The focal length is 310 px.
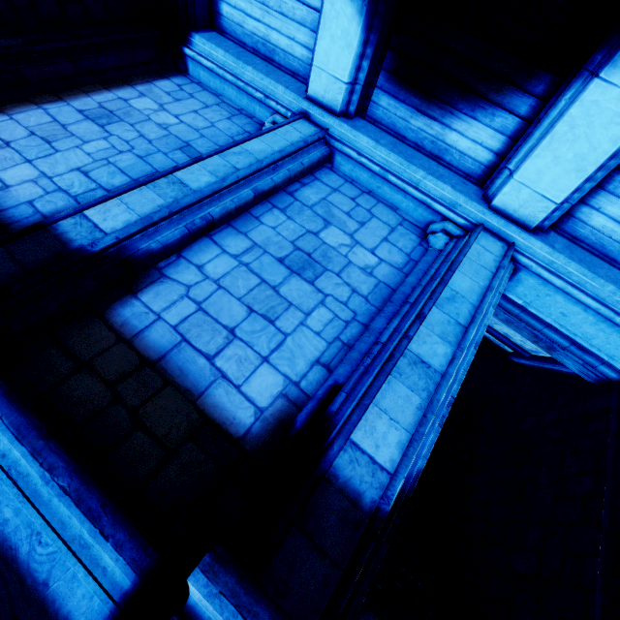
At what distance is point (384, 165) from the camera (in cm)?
442

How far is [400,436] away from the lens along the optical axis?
7.73ft

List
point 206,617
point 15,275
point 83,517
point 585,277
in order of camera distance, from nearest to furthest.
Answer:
point 206,617 < point 83,517 < point 15,275 < point 585,277

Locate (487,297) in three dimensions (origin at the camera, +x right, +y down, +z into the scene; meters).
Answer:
(1.93, -0.13, 3.36)

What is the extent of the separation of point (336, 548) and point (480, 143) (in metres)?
4.83

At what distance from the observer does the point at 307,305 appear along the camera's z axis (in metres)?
3.29

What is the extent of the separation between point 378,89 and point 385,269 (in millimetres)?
2792

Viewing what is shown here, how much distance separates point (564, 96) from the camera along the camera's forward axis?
3213mm

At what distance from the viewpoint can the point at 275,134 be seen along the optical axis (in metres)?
4.29

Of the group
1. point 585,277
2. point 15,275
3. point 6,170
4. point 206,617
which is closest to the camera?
point 206,617

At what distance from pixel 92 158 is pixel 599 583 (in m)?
7.18

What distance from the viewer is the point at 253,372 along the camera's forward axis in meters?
2.77

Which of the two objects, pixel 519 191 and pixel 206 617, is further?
pixel 519 191

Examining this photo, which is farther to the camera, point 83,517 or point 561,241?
point 561,241

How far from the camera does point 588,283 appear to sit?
3842 millimetres

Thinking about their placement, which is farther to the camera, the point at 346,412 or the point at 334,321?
the point at 334,321

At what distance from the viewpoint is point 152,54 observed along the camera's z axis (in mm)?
5215

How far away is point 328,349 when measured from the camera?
3.05m

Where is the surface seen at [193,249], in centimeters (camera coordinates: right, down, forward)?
(-127, -66, 337)

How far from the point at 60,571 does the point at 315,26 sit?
6.40 metres

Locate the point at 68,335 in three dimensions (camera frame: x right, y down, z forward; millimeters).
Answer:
(-2024, 215, 2596)

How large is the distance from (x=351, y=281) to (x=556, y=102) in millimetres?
2837

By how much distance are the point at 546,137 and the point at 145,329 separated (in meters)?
4.57
